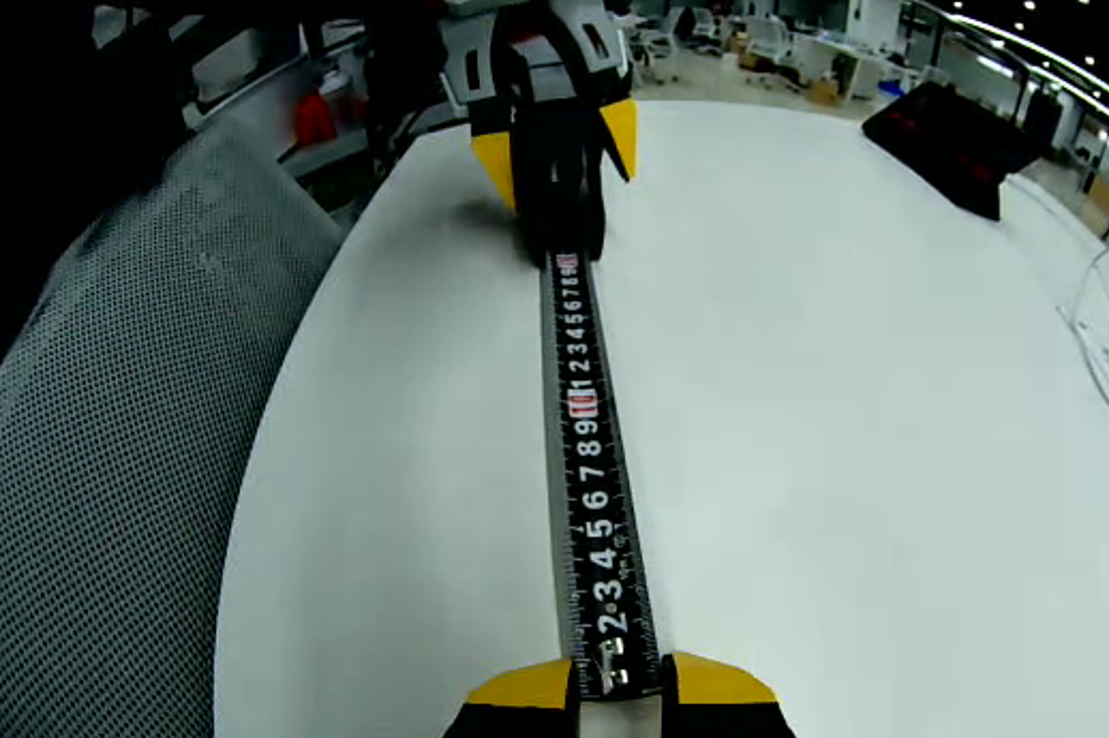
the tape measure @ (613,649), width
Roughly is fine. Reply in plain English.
25 mm wide.

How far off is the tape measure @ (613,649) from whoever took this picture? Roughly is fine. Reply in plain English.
About 117 mm from the camera.

